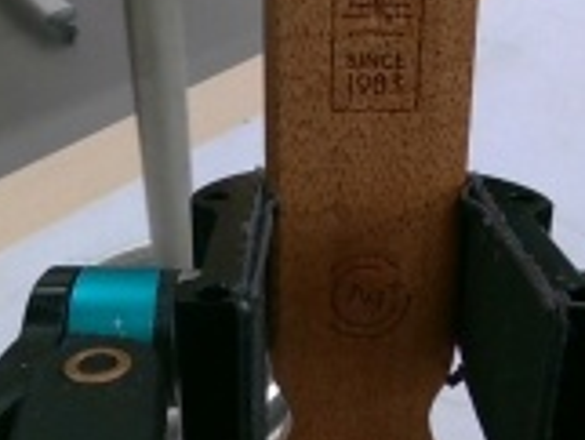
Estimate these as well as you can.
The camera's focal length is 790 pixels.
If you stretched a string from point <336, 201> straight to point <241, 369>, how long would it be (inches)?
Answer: ~1.0 in
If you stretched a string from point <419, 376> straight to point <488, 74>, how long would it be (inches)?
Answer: ~19.0 in
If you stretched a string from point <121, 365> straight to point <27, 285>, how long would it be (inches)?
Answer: ~13.7 in
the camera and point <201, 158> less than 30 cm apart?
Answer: no
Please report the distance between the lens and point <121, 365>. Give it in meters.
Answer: ~0.069 m
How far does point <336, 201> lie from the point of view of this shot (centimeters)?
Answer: ~9.0 cm
